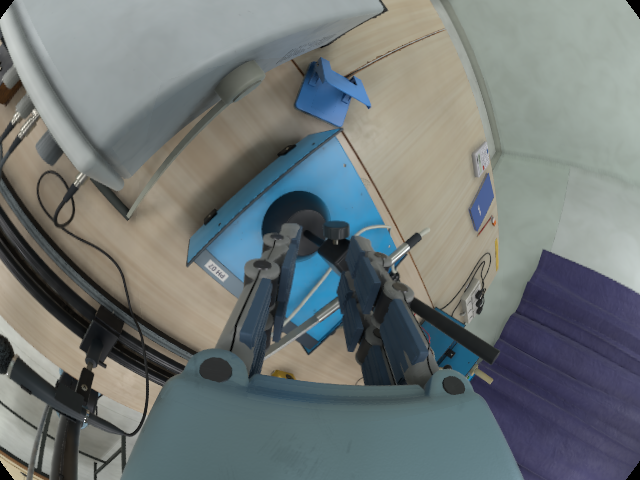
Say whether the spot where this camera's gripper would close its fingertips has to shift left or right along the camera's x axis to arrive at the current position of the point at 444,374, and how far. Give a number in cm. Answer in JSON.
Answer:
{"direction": "right", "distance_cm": 3.5}

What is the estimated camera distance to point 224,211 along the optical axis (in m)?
0.325

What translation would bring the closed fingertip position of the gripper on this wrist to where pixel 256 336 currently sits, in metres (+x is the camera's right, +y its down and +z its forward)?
(-0.019, 0.006, -0.084)

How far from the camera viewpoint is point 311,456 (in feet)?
0.094

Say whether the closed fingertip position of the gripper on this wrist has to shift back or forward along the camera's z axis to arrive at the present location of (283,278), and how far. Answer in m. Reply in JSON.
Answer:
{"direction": "back", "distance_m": 0.046}

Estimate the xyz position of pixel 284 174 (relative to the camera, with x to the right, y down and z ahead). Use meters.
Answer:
(-0.045, -0.083, 0.286)

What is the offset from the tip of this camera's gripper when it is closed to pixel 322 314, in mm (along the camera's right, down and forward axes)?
(2, 43, 52)

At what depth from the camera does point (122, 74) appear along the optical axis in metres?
0.079

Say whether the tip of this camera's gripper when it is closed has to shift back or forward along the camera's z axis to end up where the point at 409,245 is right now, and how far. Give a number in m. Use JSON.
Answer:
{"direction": "forward", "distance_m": 0.079}

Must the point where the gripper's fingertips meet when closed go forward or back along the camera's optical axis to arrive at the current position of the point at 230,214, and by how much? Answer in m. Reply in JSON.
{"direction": "forward", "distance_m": 0.144}

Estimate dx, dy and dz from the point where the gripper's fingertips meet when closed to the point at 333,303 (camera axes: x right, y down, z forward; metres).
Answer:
(0.011, 0.034, 0.056)

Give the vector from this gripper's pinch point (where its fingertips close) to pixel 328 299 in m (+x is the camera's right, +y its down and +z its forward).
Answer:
(0.014, 0.080, 0.249)

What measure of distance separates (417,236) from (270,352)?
183 mm

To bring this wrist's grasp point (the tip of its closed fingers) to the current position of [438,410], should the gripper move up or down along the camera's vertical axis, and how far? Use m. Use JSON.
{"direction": "down", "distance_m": 0.018}

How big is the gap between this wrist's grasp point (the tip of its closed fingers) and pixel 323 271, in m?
0.226

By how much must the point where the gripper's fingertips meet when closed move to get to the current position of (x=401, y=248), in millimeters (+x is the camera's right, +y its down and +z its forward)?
(81, -14, 78)

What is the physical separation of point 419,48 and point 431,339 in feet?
3.128

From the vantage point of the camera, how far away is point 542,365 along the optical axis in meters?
0.870

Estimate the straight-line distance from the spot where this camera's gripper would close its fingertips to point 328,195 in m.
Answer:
0.206
